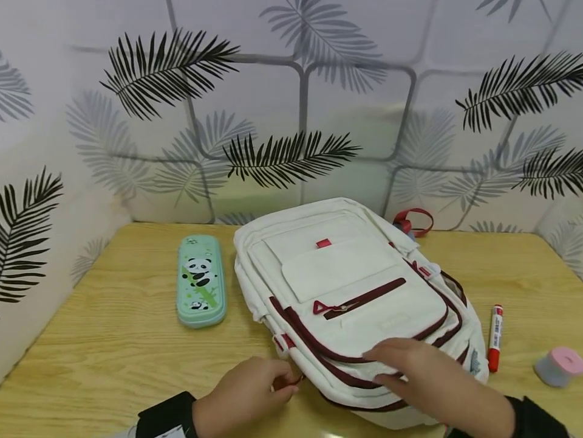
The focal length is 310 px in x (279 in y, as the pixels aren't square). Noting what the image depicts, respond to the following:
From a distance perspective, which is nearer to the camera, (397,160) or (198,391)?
(198,391)

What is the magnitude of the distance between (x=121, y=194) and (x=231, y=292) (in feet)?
1.140

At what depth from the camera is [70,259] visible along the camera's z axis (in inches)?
22.96

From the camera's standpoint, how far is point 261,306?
49.4 centimetres

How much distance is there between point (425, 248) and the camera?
2.322 ft

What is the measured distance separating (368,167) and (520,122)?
293 mm

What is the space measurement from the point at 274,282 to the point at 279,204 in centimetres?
27.0

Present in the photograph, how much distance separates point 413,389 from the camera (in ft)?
0.948

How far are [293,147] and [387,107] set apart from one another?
19.5 cm

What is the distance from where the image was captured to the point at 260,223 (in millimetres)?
634

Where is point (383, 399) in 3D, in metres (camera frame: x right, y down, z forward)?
(0.109, 0.239, 0.364)

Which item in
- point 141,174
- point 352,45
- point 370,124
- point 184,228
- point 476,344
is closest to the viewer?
point 476,344

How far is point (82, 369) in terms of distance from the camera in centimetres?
49.0

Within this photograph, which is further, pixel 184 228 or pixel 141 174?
pixel 184 228

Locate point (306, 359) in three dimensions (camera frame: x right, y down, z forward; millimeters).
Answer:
(20, 208, 420)

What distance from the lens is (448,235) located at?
73.7 cm

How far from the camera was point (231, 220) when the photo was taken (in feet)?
2.487

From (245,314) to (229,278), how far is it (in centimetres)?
9.6

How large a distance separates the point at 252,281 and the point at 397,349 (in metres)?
0.281

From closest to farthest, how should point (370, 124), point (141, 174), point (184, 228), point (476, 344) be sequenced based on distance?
1. point (476, 344)
2. point (370, 124)
3. point (141, 174)
4. point (184, 228)

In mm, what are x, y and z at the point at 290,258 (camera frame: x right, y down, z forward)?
(-1, 77, 551)

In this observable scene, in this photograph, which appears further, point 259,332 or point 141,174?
point 141,174

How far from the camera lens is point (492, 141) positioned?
564mm
